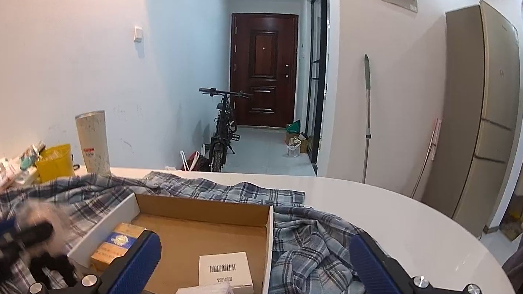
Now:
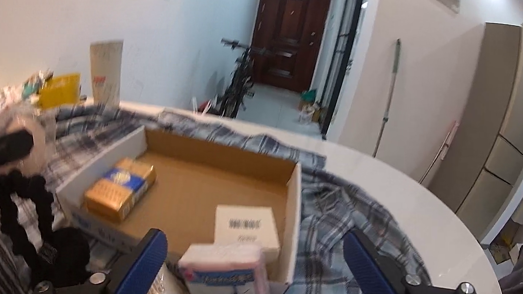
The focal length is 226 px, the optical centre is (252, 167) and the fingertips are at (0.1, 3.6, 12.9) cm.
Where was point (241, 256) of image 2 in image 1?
[212, 293]
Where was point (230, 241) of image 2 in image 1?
[211, 282]
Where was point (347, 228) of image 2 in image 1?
[322, 256]
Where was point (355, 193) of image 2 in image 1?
[329, 223]
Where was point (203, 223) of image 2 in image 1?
[190, 271]
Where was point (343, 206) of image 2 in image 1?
[318, 236]
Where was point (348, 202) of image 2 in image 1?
[324, 232]
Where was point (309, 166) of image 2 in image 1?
[287, 205]
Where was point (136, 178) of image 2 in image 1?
[132, 239]
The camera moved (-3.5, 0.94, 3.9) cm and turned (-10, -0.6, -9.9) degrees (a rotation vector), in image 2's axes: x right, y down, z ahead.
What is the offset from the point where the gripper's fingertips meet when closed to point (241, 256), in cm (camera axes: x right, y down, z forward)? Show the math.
In image 1: (212, 293)
Lens distortion: too large to triangulate
Depth by eye ~ 12.3 cm
Right of the camera ~ -0.7 cm
Down from the camera ~ 5.1 cm
Offset = (right, down, depth) - fingertips = (-0.7, 5.1, 12.3) - (0.1, 3.6, 12.9) = (-0.8, 1.5, -0.6) cm
If I closed now, would that point be between the fingertips? maybe
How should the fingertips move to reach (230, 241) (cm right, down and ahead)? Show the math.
In image 1: (211, 282)
Lens distortion: too large to triangulate
Depth by eye ~ 16.8 cm
Right of the camera ~ -1.8 cm
Down from the camera ~ 5.7 cm
Offset = (right, down, depth) - fingertips = (-1.8, 5.7, 16.8) - (0.1, 3.6, 12.9) = (-1.9, 2.1, 3.9) cm
If I closed now, would that point be between the fingertips? no
